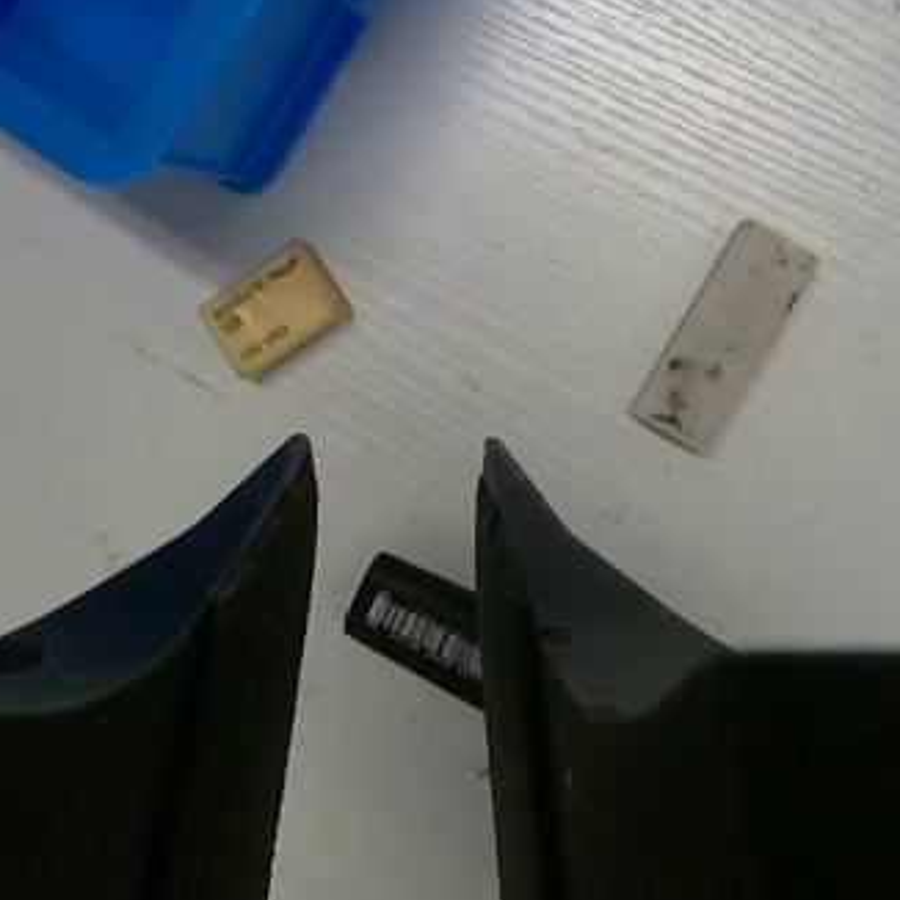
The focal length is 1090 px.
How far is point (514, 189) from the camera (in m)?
0.27
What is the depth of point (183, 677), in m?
0.07
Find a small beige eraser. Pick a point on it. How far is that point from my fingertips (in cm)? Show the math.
Where the fingertips would meet: pixel (393, 463), depth ≈ 14.9 cm
Small beige eraser: pixel (288, 299), depth ≈ 27.2 cm
Ahead = object depth - fingertip depth = 27.2 - 14.9 = 12.3 cm
Right of the fingertips ≈ -3.2 cm
Down from the fingertips ≈ -2.7 cm
Distance = √(ahead² + right² + down²) = √(12.3² + (-3.2)² + (-2.7)²) = 13.0 cm
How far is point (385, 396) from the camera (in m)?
0.28
